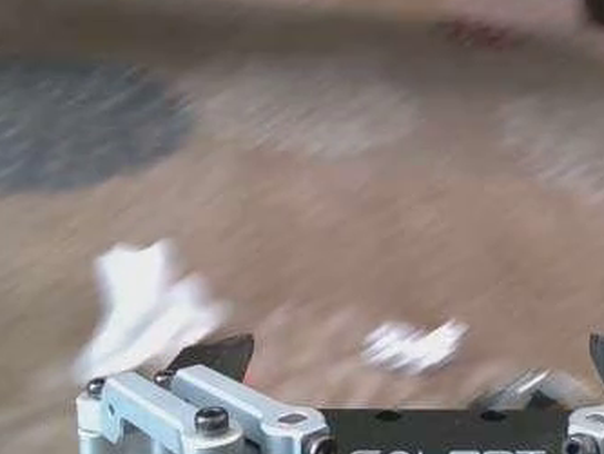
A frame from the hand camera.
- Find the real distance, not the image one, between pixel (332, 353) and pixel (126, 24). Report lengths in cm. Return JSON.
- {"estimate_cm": 80.8}
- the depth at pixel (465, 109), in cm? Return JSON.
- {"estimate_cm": 102.8}
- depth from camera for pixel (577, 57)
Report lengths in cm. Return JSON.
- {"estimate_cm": 132.2}
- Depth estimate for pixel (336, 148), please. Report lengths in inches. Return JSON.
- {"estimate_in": 34.6}
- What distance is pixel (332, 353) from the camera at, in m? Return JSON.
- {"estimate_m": 0.568}
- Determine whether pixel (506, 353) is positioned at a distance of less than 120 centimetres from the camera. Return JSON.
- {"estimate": true}
